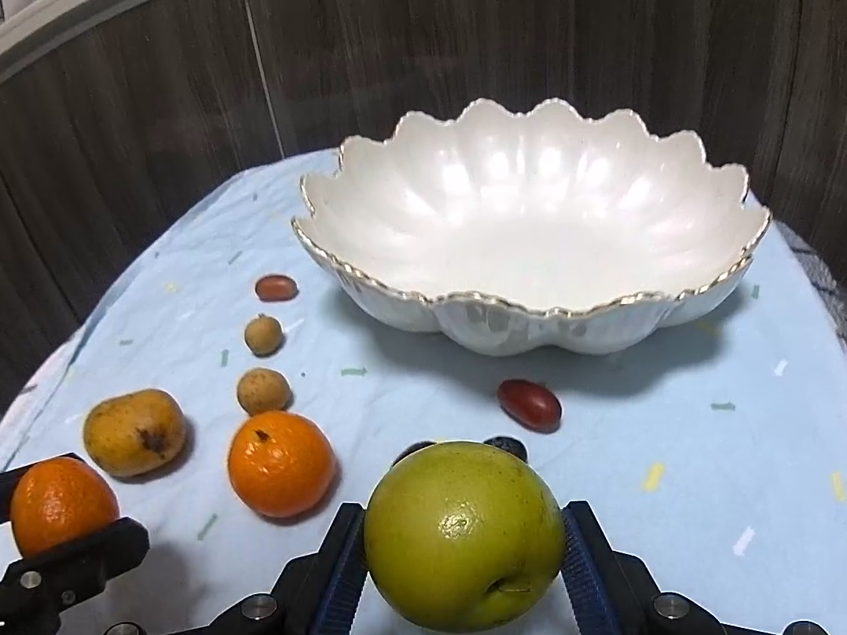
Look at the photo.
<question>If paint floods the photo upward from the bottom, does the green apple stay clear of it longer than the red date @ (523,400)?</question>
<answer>no</answer>
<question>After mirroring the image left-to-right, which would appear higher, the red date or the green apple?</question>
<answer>the red date</answer>
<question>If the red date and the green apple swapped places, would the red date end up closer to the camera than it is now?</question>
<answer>yes</answer>
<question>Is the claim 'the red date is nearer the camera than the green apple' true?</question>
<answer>no</answer>
